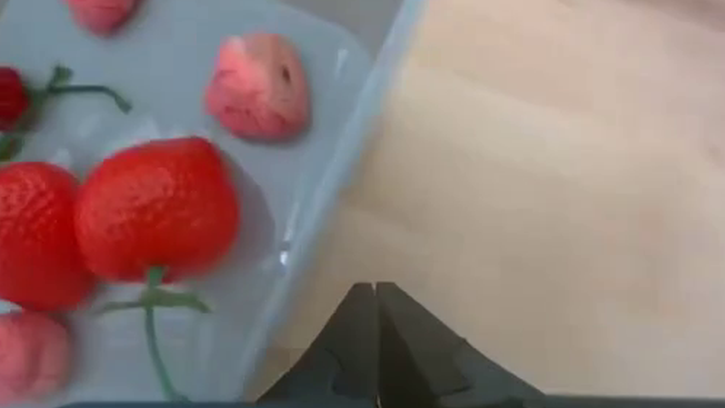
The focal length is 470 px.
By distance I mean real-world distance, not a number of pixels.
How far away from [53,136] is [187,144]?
0.05 m

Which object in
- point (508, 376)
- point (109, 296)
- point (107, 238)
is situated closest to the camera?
point (508, 376)

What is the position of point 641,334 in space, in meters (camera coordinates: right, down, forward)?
(0.081, 0.038, 0.141)

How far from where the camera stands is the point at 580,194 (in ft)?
0.48

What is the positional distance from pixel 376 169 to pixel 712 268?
10.2cm

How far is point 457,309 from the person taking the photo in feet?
0.47

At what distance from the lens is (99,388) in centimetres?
14.0

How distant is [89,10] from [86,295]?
8.8cm

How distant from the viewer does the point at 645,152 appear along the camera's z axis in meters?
0.15

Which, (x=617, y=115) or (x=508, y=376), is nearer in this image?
(x=508, y=376)

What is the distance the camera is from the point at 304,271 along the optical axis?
0.476 ft

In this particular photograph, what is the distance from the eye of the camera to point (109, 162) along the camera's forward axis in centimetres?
12.4

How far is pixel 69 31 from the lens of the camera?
15.0 centimetres

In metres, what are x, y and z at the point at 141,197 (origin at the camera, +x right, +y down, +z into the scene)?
(-0.057, -0.002, 0.118)

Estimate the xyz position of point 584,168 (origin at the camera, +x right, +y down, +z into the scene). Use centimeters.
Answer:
(6.6, -1.1, 14.6)

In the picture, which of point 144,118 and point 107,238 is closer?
point 107,238

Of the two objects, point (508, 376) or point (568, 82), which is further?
point (568, 82)

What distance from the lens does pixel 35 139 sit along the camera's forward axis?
14.6 centimetres

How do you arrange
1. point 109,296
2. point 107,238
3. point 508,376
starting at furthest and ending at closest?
point 109,296
point 107,238
point 508,376

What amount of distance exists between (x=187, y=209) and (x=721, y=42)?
163mm

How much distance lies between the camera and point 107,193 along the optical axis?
4.62 inches
